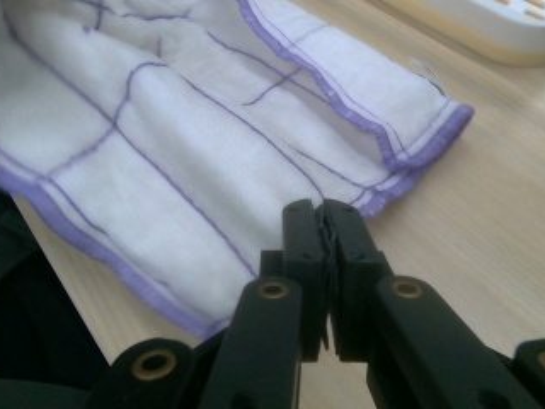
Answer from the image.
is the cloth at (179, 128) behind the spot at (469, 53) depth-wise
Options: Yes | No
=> No
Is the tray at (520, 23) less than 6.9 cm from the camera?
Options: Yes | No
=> No
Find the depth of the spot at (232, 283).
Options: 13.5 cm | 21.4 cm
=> 13.5 cm
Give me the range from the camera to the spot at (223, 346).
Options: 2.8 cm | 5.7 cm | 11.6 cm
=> 5.7 cm
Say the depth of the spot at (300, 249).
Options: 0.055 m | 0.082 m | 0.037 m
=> 0.082 m
